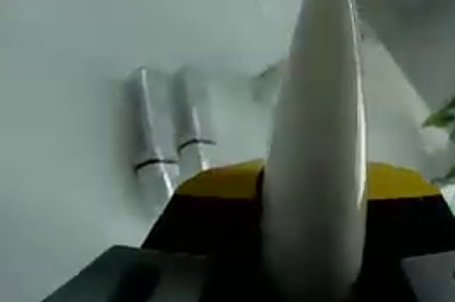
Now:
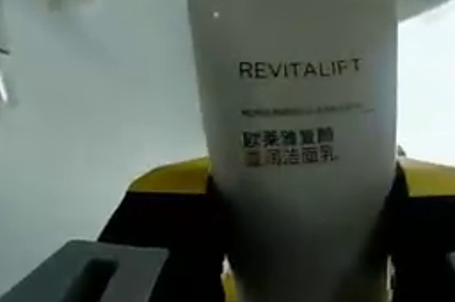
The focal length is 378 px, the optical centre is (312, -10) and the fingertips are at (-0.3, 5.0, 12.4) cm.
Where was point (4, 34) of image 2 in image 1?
[210, 127]
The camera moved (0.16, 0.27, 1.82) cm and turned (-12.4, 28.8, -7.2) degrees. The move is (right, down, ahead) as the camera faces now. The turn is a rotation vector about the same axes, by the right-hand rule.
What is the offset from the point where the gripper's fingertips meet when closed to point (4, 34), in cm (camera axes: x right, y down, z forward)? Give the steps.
In image 1: (210, 127)
Lens distortion: too large to triangulate
Depth by eye ≈ 22.4 cm
Right of the camera ≈ -24.4 cm
Down from the camera ≈ 3.5 cm
From the fingertips = (right, down, depth) - fingertips = (-24.4, 3.5, 22.4) - (-0.3, 5.0, 12.4) = (-24.1, -1.5, 10.0) cm
Is that point where the fingertips would close? no
